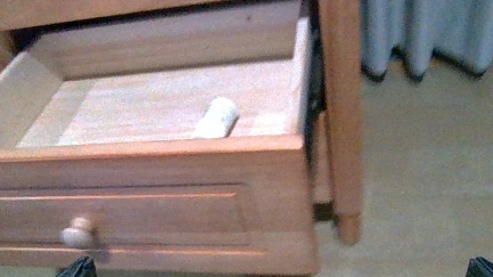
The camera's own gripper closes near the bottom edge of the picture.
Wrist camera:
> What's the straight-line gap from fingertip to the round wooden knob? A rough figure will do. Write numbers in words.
eleven inches
